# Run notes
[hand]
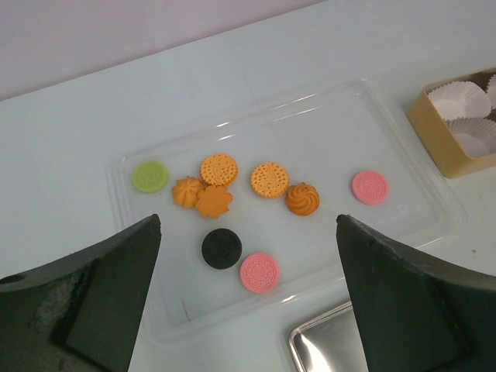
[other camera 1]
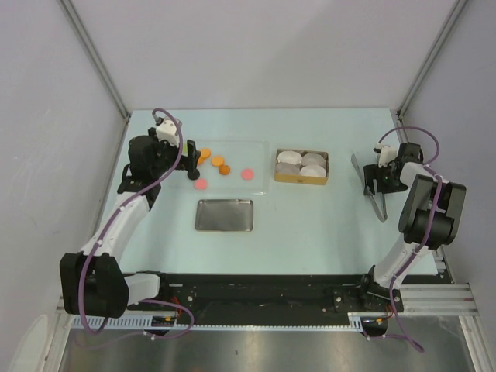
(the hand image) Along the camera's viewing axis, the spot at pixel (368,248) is eleven centimetres out.
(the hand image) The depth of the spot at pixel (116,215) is thirty-eight centimetres.
